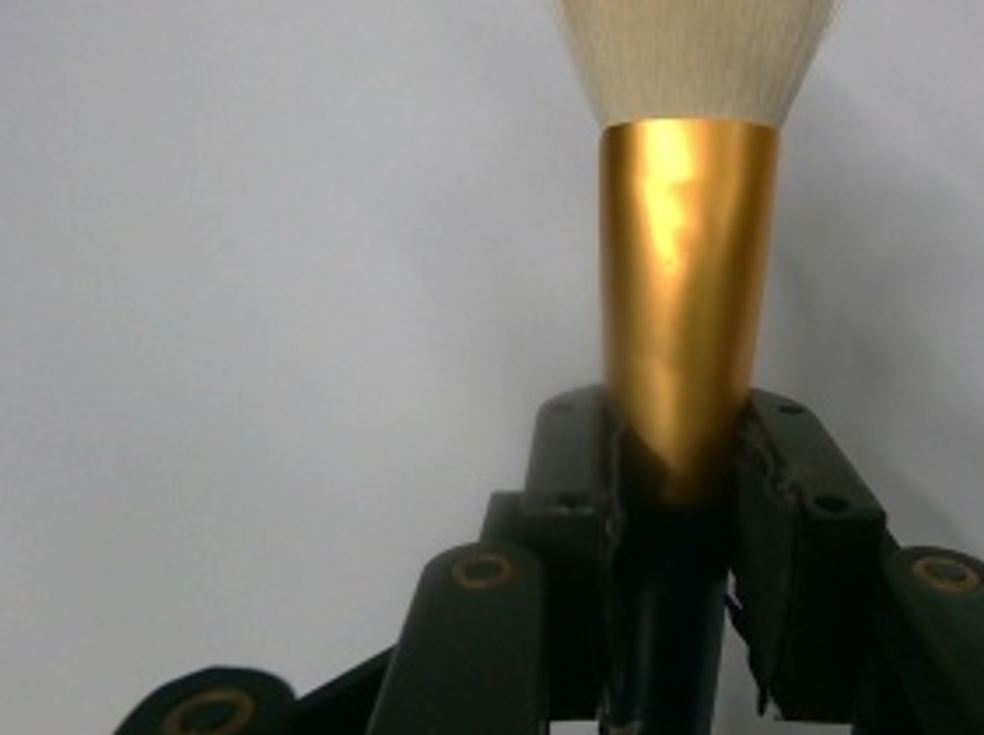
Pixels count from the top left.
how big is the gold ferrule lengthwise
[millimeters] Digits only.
43
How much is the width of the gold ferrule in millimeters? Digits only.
18
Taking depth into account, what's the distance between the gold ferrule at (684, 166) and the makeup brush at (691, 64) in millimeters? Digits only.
10
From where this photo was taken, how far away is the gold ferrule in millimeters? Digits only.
79
